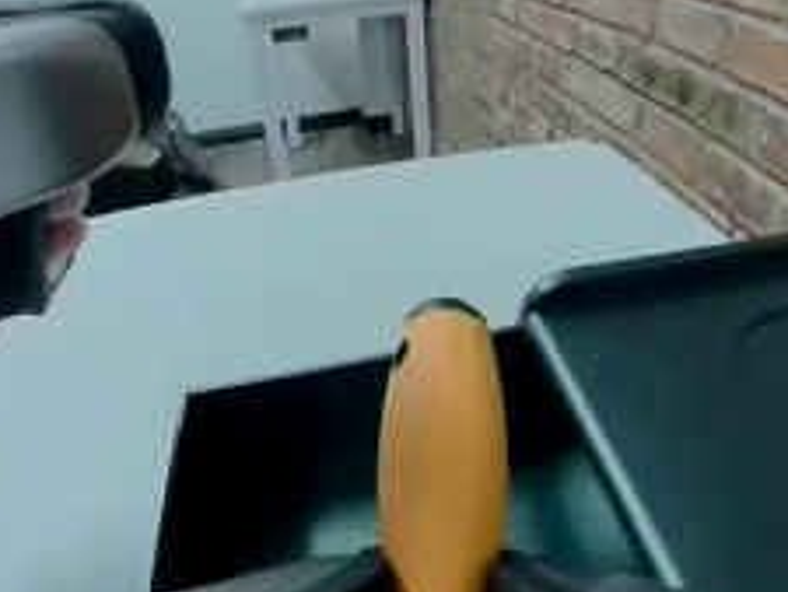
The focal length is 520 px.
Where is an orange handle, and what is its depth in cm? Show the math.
Position in the image: (443, 457)
Opposite edges: (382, 538), (498, 540)
Apparent span = sqrt((498 - 382)**2 + (540 - 538)**2) = 116 px
Physical span ~ 2.4 cm
Depth = focal length * physical span / apparent span = 520 * 2.4 / 116 = 10.8 cm
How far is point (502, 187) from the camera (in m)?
0.423
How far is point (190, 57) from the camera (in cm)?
222.8
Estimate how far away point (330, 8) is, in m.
1.530
